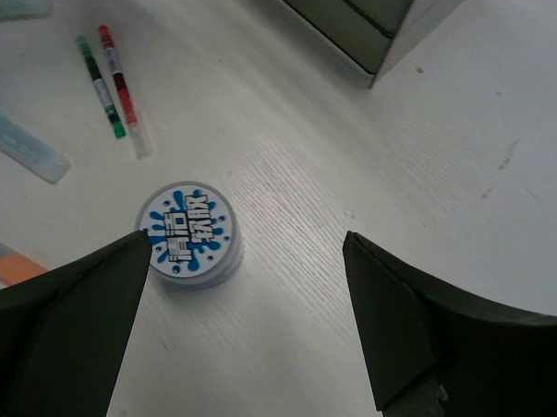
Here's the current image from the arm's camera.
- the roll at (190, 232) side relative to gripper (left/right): left
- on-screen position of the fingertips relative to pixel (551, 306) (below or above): above
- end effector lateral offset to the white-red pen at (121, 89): left by 12.0 centimetres
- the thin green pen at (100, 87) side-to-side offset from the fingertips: left by 13.9 centimetres
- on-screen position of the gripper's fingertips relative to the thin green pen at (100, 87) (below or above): below
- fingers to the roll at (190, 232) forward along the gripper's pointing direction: 4.4 centimetres
